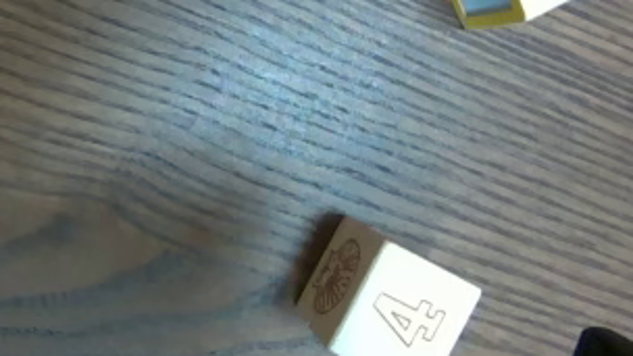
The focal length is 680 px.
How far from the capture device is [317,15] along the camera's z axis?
186mm

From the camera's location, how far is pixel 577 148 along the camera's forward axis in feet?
0.706

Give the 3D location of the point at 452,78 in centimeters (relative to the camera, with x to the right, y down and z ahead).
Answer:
(3.8, -2.9, 20.0)

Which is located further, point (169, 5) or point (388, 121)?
point (388, 121)

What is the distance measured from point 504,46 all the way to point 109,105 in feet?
0.374

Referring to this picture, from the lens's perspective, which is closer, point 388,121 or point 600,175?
point 388,121

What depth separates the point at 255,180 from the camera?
0.613 feet

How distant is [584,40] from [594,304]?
0.080 m

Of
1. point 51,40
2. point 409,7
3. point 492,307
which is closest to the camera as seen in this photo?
point 51,40

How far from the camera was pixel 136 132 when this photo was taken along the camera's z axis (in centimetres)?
17.5

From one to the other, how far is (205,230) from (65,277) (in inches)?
1.56

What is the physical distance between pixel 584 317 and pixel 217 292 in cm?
11.4

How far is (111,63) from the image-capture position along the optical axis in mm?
171

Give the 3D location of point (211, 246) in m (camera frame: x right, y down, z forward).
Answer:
(-0.029, 0.019, 0.186)

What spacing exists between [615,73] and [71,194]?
0.532 feet

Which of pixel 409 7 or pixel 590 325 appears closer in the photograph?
pixel 409 7

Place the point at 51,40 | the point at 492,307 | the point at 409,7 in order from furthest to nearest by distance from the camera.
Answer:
the point at 492,307, the point at 409,7, the point at 51,40

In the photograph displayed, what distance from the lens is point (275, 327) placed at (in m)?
0.195

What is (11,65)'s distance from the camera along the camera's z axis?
0.163 metres

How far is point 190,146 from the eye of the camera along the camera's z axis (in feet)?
0.591

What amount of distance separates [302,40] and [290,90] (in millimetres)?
14

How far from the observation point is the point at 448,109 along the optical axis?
201 millimetres

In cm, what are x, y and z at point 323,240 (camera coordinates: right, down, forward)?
(0.1, 1.7, 19.5)
